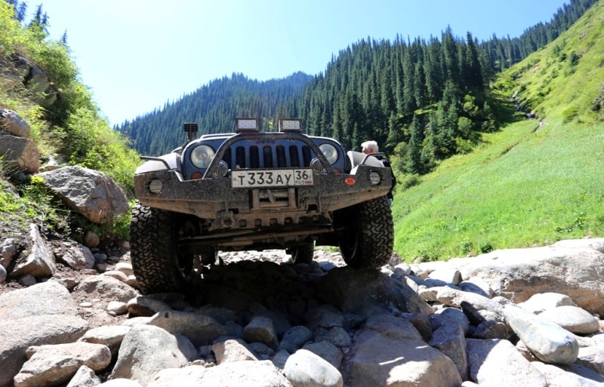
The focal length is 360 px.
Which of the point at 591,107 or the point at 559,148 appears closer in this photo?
the point at 559,148

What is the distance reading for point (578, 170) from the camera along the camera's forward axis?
16.5m

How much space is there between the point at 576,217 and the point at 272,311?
973 cm

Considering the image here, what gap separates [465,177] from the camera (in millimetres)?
34938

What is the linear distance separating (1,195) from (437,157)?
5980 cm

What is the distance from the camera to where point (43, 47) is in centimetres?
1080

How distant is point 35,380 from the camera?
200cm

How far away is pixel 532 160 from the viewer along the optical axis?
1048 inches

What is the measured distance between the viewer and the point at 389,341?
2.70 m

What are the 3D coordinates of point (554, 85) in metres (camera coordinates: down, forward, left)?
(-23.63, 78.38, -55.28)

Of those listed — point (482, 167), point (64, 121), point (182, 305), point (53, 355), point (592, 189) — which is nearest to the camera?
point (53, 355)

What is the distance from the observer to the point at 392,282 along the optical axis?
12.5 ft

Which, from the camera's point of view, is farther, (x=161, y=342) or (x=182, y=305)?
(x=182, y=305)

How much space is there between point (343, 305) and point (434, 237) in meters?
11.6

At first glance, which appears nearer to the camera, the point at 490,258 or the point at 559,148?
the point at 490,258

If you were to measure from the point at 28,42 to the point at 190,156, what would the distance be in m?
10.6

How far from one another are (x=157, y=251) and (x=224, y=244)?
2.24ft

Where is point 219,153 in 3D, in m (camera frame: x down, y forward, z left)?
(-0.35, 3.14, 0.73)

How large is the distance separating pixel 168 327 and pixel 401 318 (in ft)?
6.18

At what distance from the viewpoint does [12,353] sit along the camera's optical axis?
218 cm

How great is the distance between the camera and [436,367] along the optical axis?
2.33m

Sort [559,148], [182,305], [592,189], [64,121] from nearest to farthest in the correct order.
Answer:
[182,305], [64,121], [592,189], [559,148]

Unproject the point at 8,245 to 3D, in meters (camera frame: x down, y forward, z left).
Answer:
(0.52, 3.60, 2.95)
